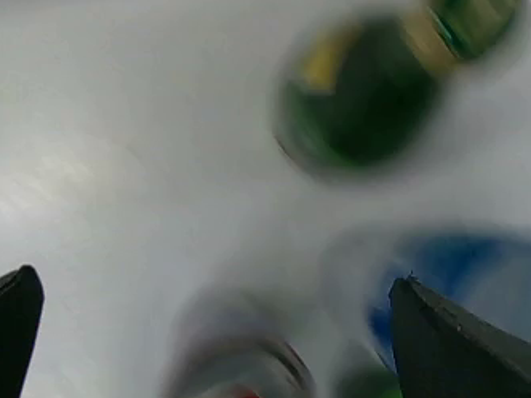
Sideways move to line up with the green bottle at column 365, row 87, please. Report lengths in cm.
Should be 4.8 cm right.
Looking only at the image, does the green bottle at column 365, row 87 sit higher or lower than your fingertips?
In the image, the green bottle at column 365, row 87 appears higher than the fingertips.
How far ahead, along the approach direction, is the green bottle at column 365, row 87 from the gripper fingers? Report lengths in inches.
Around 3.4 in to go.
